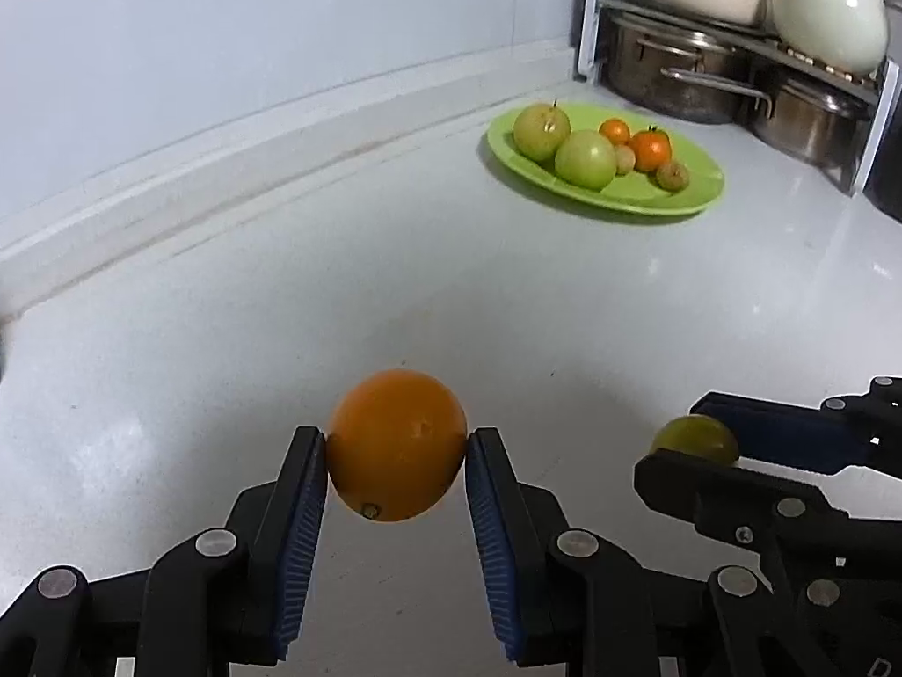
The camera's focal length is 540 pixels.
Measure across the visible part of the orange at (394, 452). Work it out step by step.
True size ≈ 3.5 cm
Edge pixels: (385, 520), (406, 369)
Apparent size = √((406 - 385)² + (520 - 369)²) = 152 px
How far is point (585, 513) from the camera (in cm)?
21.2
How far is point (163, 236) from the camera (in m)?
0.376
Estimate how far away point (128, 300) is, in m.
0.325
